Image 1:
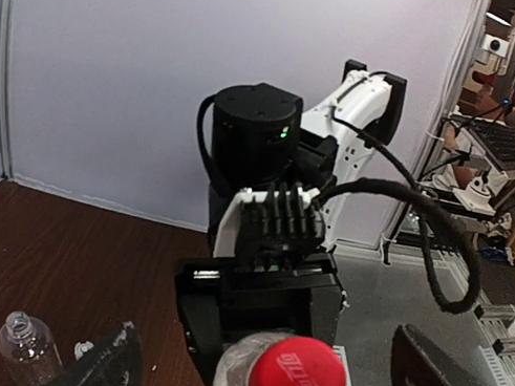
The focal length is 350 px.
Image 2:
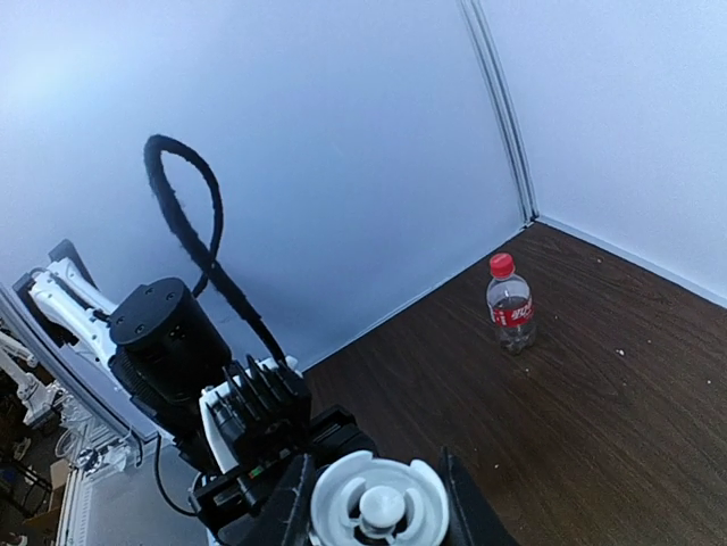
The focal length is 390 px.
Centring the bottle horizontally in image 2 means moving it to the left.
